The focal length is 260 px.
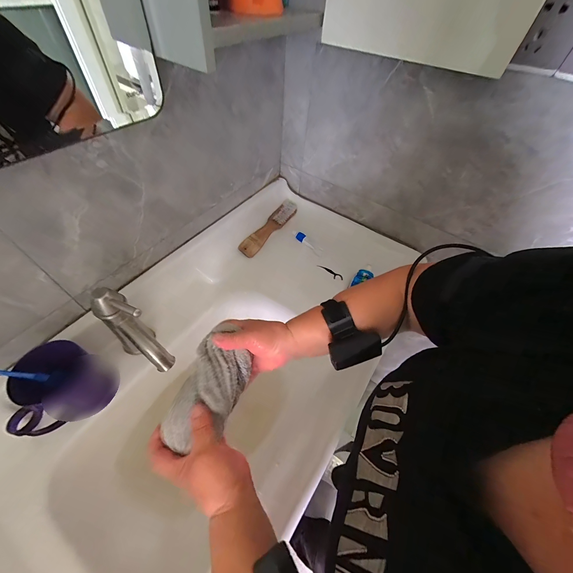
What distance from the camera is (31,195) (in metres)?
0.313

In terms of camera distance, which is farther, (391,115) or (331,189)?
(331,189)

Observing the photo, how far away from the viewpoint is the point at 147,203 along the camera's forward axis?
44.6 centimetres

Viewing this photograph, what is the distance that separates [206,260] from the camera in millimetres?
607

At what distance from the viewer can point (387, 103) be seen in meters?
0.451

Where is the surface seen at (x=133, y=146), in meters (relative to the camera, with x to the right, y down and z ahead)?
(-0.223, -0.204, 0.379)

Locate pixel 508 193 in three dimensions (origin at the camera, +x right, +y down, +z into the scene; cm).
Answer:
(41.7, -17.5, 48.7)

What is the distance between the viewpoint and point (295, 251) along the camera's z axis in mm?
682

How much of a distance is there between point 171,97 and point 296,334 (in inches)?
15.51

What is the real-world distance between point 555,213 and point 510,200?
73 millimetres

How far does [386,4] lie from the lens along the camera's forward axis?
0.317 metres

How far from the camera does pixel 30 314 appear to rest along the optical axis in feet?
1.245

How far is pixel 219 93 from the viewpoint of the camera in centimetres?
44.4

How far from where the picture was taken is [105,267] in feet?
1.468

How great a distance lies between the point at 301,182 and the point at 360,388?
53.0 cm

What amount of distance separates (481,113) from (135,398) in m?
0.845

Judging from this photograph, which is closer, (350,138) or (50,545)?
(50,545)

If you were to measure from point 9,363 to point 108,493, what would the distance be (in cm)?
26.2

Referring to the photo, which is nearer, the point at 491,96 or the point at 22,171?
the point at 22,171

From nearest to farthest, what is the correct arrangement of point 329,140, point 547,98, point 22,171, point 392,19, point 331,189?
point 22,171, point 392,19, point 547,98, point 329,140, point 331,189

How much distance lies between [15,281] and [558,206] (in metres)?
0.864

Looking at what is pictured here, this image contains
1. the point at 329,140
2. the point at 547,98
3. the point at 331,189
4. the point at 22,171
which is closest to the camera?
the point at 22,171

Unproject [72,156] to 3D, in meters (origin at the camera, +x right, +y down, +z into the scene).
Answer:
(-0.268, -0.163, 0.324)
